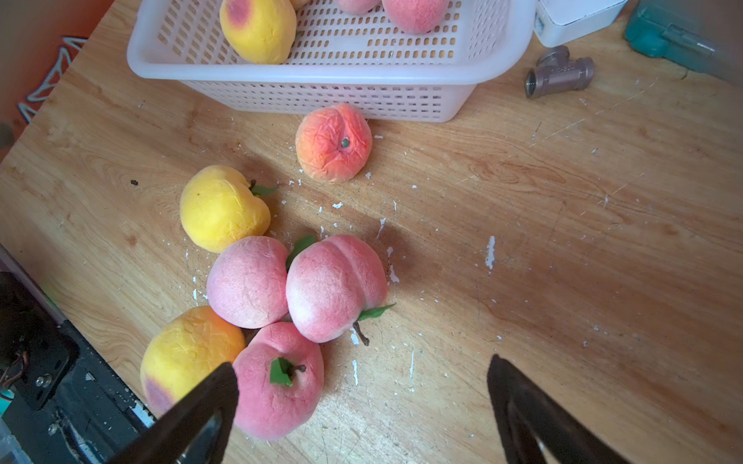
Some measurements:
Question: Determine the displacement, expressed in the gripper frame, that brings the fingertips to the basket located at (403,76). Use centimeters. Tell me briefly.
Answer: Should be 2.5 cm right, 9.4 cm up and 13.2 cm forward.

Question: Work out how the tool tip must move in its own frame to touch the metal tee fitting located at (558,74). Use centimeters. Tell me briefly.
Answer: About 17.5 cm right, 9.8 cm up and 20.7 cm forward.

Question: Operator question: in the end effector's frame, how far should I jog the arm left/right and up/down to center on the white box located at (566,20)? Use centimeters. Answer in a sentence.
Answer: Aligning the claw with the white box located at (566,20) in gripper coordinates takes 19.0 cm right and 14.1 cm up.

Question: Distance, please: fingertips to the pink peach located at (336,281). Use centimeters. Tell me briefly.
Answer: Roughly 9.0 cm.

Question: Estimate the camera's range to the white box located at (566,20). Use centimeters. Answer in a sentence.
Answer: I'd estimate 24.6 cm.

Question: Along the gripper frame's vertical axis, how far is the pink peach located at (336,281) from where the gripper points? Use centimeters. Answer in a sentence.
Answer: The TCP, moving up or down in the gripper's own frame to center on the pink peach located at (336,281), needs to go 2.5 cm down.

